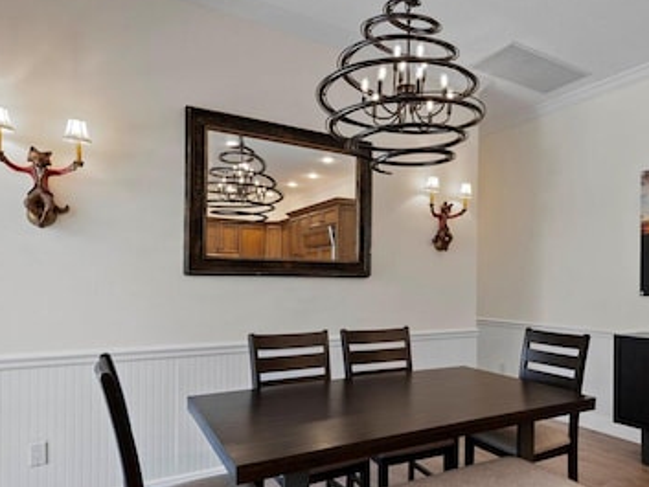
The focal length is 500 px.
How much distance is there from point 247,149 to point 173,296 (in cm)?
103

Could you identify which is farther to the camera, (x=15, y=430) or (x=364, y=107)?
(x=15, y=430)

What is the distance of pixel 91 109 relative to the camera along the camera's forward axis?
299 cm

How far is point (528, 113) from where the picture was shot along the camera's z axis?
4644 mm

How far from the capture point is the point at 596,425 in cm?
379

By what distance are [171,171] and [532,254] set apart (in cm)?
327

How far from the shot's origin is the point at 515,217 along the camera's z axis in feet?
15.8

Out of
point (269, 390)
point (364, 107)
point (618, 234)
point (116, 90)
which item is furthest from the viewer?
point (618, 234)

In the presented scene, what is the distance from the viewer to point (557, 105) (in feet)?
14.3

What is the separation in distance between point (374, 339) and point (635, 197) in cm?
252

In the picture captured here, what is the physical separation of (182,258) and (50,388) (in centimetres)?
95

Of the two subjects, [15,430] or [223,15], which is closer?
[15,430]

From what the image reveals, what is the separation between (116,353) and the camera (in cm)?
295

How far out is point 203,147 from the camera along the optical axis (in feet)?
10.5

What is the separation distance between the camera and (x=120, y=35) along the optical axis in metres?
3.09

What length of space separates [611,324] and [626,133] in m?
1.57

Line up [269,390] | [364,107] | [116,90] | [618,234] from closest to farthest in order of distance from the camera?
[364,107] → [269,390] → [116,90] → [618,234]

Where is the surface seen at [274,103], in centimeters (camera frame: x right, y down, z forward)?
(-30, -92, 348)

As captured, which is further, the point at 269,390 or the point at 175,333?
the point at 175,333

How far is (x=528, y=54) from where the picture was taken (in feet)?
11.7

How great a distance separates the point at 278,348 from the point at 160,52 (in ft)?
6.24

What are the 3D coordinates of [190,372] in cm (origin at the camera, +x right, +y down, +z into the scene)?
(-78, 79, 310)

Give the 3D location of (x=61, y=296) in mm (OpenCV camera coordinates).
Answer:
(-1352, 296, 2857)
